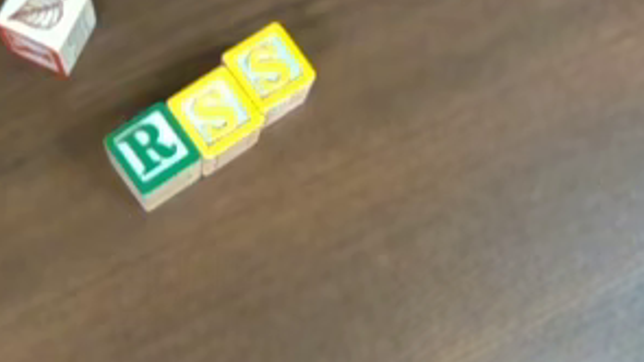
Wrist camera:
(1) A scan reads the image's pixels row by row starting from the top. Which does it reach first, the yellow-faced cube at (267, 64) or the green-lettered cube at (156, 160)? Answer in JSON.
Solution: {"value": "the yellow-faced cube"}
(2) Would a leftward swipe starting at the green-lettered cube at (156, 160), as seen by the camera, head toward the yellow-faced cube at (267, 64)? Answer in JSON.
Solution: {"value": "no"}
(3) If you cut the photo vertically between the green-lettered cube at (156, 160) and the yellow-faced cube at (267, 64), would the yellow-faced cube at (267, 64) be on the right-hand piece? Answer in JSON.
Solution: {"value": "yes"}
